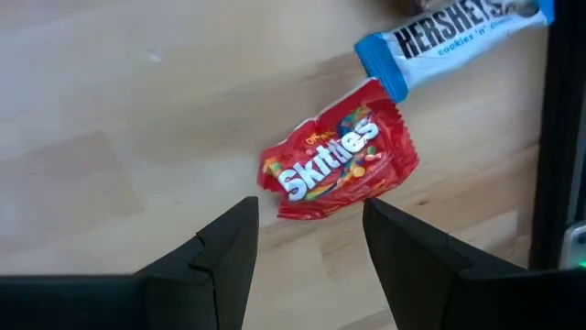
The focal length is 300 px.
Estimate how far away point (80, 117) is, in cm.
12.8
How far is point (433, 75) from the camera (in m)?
0.14
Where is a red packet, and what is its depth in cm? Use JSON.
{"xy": [344, 159], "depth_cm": 13.8}
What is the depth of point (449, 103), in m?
0.16
